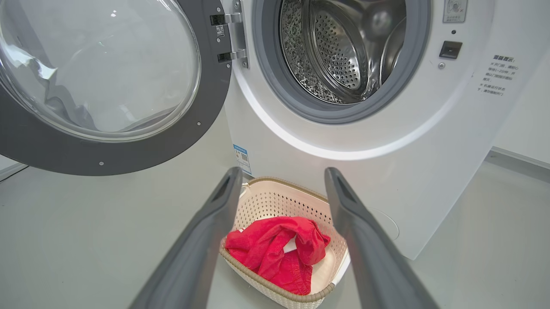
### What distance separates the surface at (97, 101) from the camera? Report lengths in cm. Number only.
33.2

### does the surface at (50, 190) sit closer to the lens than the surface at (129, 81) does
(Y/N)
N

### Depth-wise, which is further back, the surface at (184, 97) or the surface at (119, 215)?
surface at (119, 215)

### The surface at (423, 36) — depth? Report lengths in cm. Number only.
27.5

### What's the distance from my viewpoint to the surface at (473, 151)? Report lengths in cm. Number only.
29.2

